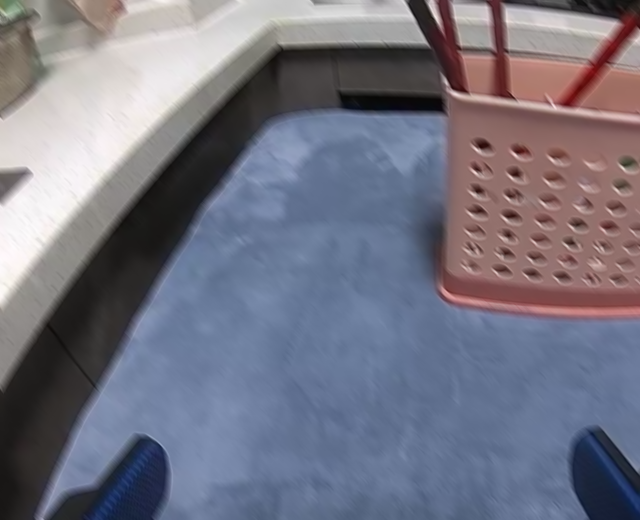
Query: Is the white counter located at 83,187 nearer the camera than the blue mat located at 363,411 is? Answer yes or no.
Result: No
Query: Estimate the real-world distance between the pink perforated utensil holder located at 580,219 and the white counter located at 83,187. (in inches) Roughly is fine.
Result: 14
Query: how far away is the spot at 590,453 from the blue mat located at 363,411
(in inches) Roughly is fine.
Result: 7
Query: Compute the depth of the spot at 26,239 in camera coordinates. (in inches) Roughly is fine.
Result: 13
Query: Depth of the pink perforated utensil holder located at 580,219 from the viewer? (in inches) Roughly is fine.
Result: 9
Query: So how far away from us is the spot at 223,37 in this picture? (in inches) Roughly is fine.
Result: 24
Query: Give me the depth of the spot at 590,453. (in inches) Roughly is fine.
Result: 4
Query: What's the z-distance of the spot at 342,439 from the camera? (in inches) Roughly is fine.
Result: 10
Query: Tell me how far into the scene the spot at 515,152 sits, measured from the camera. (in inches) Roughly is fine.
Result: 9
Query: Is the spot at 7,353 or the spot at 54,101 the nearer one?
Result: spot at 7,353
